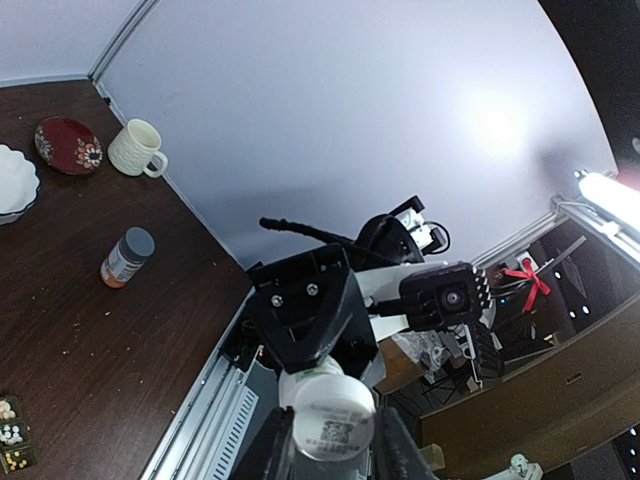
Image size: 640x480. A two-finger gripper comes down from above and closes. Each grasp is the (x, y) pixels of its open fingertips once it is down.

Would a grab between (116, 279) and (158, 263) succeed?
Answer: No

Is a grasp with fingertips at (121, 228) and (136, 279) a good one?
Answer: Yes

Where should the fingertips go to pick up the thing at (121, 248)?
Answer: [[114, 237], [148, 267]]

